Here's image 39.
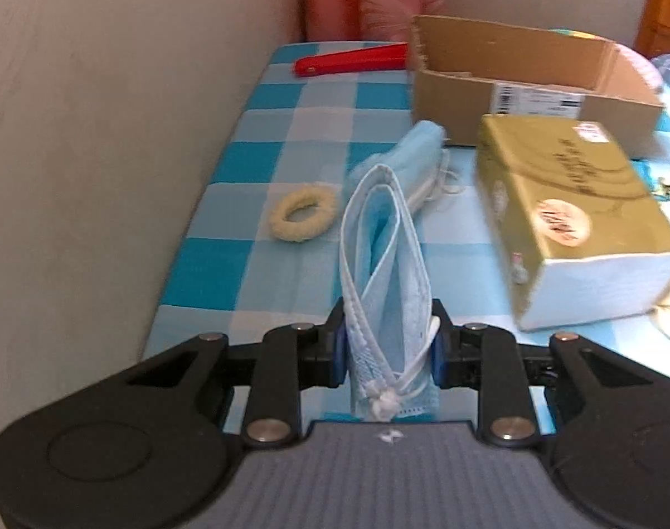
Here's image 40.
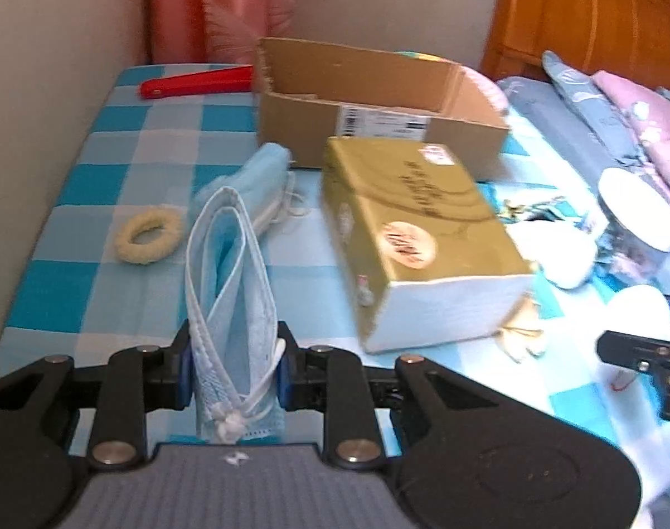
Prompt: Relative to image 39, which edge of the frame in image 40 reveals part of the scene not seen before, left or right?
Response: right

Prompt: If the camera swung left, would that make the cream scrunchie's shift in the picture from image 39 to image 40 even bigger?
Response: no

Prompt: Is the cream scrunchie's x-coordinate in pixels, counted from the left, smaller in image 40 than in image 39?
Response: yes

